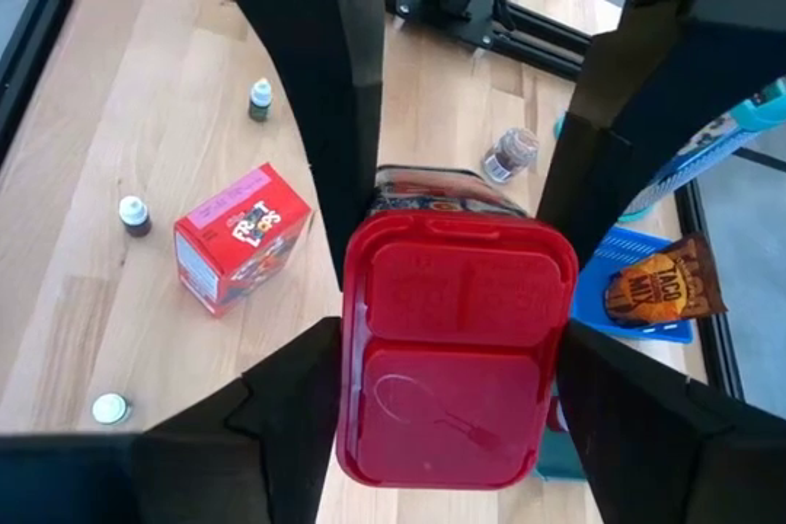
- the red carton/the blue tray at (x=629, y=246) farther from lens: the blue tray
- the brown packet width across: 0.068 meters
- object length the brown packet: 0.117 meters
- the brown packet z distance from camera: 0.467 meters
